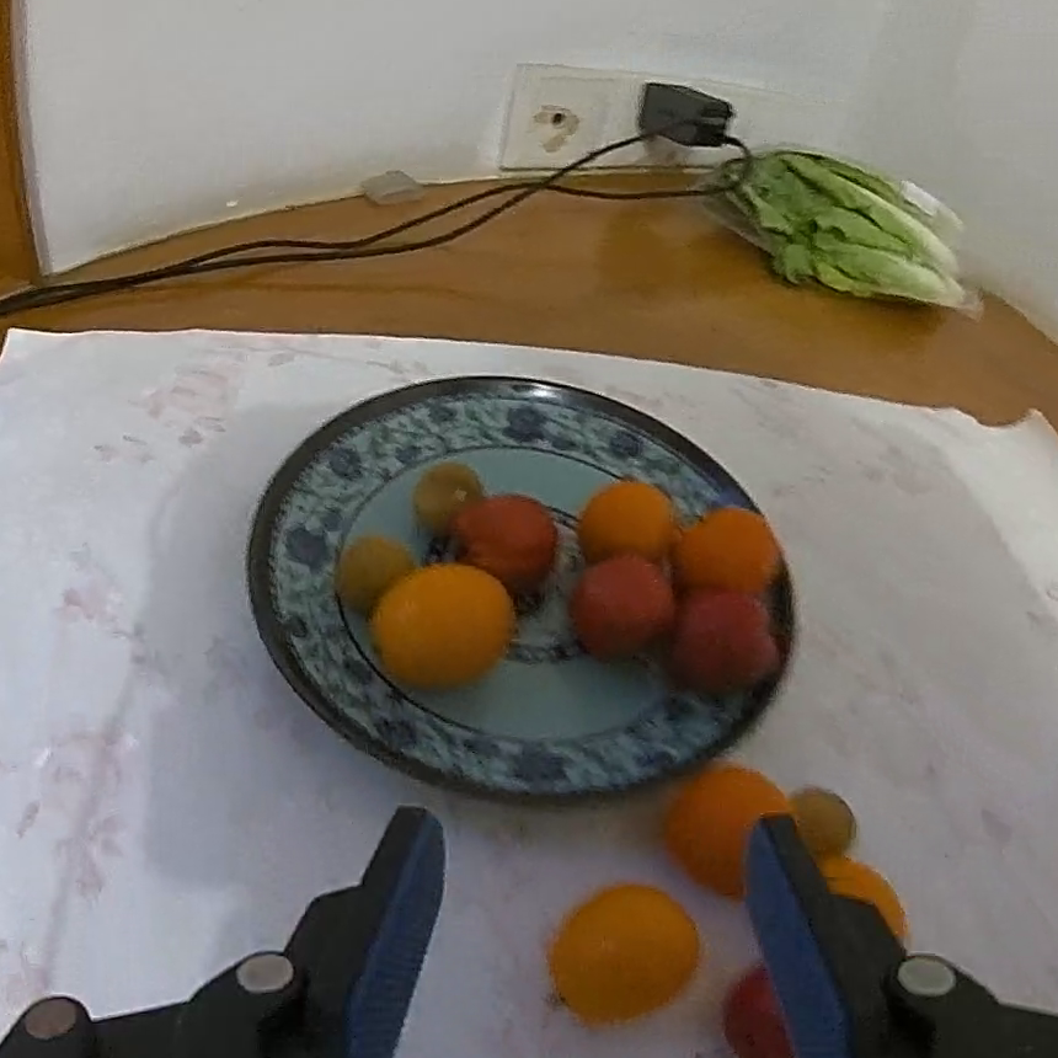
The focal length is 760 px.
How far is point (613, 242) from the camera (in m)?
0.449
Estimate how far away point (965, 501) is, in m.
0.344
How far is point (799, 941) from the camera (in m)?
0.089
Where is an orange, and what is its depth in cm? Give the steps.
Pixel: (438, 624)
Edge pixels: (375, 643), (512, 609)
Size in pixels = √((512 − 375)² + (643 − 609)²) = 141 px
Physical size ≈ 3.8 cm
Depth = focal length × physical size ÷ size in pixels = 760 × 3.8 ÷ 141 = 20.5 cm
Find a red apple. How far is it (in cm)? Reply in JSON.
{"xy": [753, 1024], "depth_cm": 15.9}
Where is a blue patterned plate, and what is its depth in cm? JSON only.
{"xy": [561, 725], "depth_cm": 21.6}
